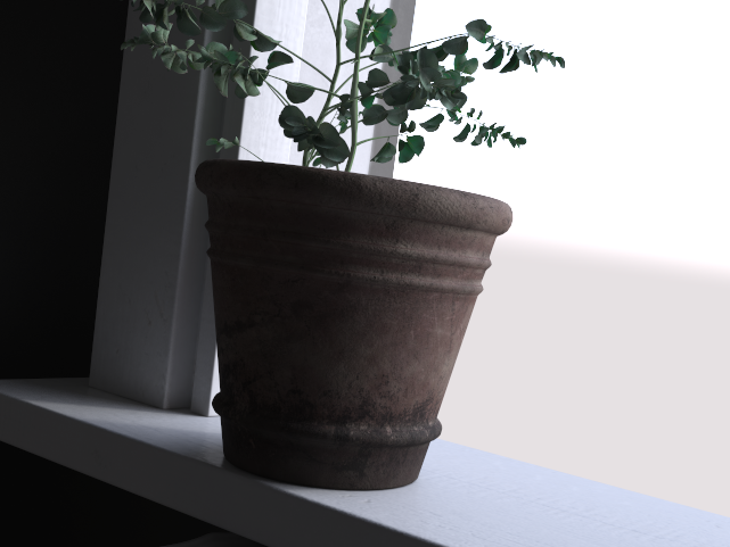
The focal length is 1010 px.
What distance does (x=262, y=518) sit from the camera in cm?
110

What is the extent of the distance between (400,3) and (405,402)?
91 centimetres

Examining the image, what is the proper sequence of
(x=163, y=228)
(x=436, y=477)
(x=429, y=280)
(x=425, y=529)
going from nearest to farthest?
(x=425, y=529) → (x=429, y=280) → (x=436, y=477) → (x=163, y=228)

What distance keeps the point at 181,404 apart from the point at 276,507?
1.43ft

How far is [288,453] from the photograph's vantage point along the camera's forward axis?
1.10 m

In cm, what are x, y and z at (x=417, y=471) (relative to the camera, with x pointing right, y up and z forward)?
(6, -23, 118)

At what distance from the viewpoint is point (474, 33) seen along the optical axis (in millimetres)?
1123

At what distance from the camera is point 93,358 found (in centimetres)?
156

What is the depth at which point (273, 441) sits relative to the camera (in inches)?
43.6

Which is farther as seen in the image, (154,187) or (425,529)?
(154,187)

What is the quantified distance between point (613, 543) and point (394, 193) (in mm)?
428

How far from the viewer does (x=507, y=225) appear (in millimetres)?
1153

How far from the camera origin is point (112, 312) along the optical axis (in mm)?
1538

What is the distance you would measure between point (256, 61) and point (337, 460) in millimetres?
610

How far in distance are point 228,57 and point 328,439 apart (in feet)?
1.69

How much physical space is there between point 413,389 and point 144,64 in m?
0.70

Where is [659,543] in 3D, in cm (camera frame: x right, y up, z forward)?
(32, -29, 105)

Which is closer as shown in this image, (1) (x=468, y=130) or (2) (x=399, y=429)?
(2) (x=399, y=429)

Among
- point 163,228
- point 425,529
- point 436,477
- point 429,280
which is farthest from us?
point 163,228

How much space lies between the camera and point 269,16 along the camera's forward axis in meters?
1.44

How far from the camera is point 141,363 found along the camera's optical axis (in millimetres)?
1488

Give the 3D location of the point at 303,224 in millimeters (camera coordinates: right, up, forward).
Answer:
(-63, 50, 1054)

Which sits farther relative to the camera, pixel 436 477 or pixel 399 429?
pixel 436 477
